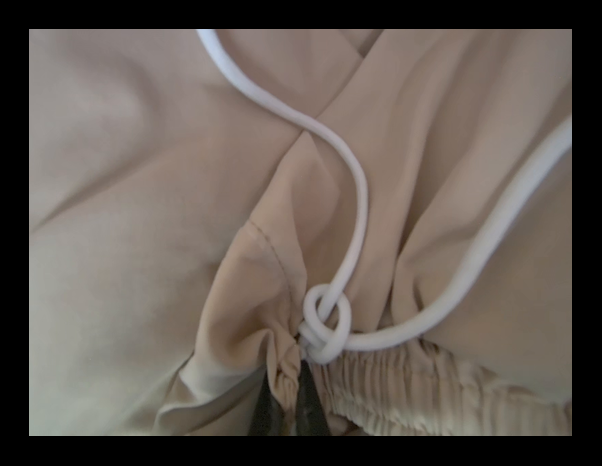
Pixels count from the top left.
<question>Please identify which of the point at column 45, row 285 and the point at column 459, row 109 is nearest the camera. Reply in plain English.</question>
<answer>Going with the point at column 45, row 285.</answer>
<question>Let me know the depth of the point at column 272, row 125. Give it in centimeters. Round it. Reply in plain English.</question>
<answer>Maybe 9 cm.</answer>
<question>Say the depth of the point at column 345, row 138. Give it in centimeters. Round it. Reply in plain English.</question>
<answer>Depth: 10 cm.</answer>
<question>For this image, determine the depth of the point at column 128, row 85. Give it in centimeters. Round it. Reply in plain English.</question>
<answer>The camera is 7 cm from the point at column 128, row 85.</answer>
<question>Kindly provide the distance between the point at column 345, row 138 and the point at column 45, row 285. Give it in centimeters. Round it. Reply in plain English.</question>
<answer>Estimated: 11 cm.</answer>
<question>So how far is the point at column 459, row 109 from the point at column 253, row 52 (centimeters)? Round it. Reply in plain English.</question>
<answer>That's roughly 8 cm.</answer>
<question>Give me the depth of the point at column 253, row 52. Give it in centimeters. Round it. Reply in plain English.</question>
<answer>It's roughly 9 cm from the lens.</answer>
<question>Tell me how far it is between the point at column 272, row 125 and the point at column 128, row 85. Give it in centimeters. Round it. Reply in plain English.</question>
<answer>5 cm</answer>
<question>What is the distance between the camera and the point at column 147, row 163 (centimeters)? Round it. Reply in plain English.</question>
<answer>Around 7 cm.</answer>
